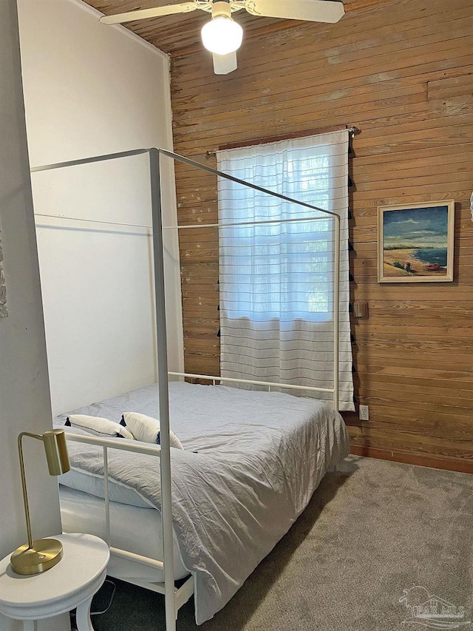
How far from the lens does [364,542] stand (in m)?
2.45

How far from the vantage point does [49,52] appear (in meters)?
2.99

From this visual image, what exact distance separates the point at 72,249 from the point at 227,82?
1.86 m

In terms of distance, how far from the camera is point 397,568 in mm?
2223

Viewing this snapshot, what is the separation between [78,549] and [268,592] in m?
1.01

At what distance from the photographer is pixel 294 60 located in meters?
3.53

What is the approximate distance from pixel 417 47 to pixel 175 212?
85.5 inches

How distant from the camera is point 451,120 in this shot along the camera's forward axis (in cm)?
307

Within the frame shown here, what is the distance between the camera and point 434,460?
3.33m

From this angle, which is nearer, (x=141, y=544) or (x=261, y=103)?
(x=141, y=544)

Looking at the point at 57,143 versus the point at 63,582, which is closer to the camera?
the point at 63,582

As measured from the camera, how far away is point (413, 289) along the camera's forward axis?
329 centimetres

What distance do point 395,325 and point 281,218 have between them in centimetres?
115

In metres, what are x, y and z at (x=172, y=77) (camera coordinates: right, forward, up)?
(-0.54, 4.03, 2.01)

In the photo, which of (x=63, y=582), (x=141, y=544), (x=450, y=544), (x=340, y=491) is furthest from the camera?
(x=340, y=491)

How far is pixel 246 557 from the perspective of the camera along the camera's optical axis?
79.2 inches

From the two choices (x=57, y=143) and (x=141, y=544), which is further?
(x=57, y=143)

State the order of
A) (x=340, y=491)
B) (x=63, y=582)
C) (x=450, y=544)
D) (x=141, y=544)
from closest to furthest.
(x=63, y=582) < (x=141, y=544) < (x=450, y=544) < (x=340, y=491)

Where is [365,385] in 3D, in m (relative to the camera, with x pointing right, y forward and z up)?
(0.95, 3.51, -0.51)

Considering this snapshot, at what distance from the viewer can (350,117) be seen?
339 cm

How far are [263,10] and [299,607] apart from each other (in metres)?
2.63

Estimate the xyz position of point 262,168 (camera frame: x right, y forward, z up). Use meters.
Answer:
(0.20, 3.68, 1.13)

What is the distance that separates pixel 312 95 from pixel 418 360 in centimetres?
206
